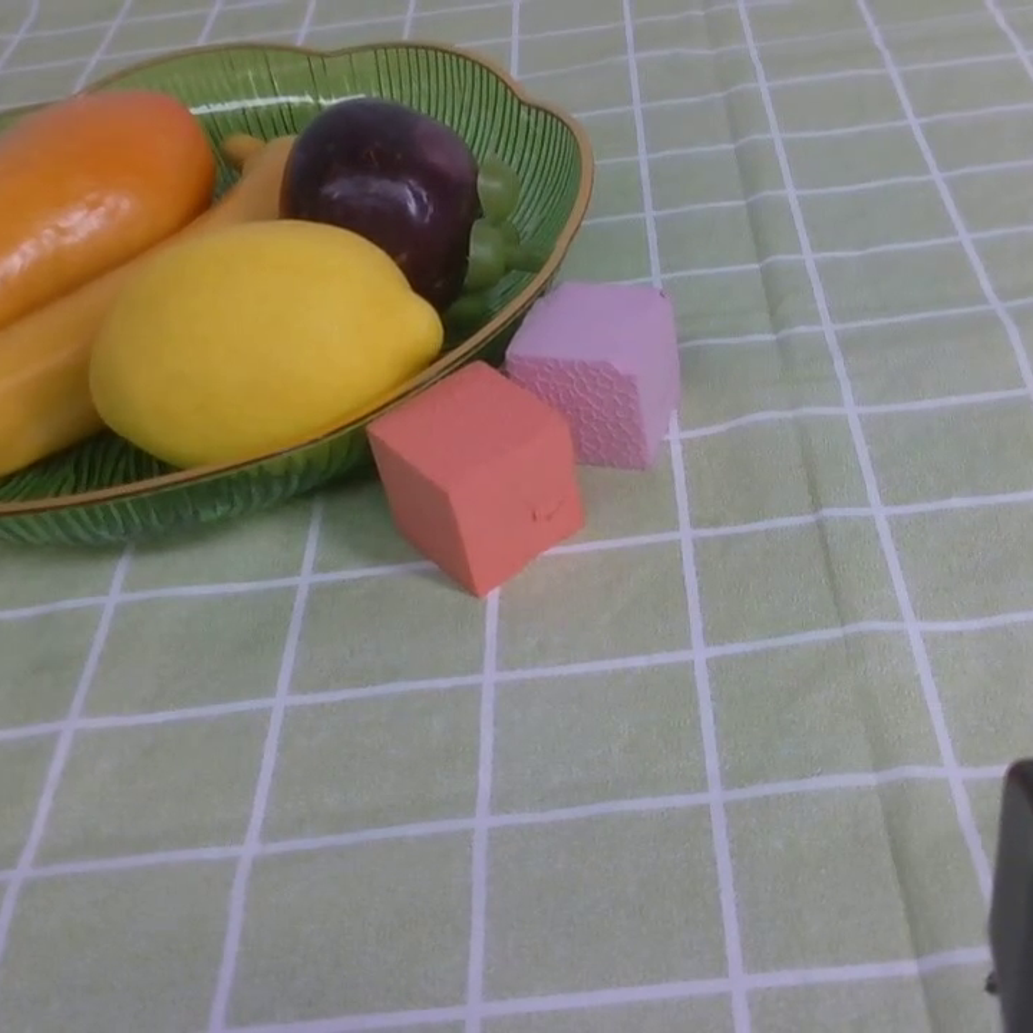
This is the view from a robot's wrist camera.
Input: For the slowest grab of the lemon, should the gripper parked at the right or left edge of the picture be used?
Output: right
Input: Which side edge of the image is the lemon not close to, left or right?
Output: right
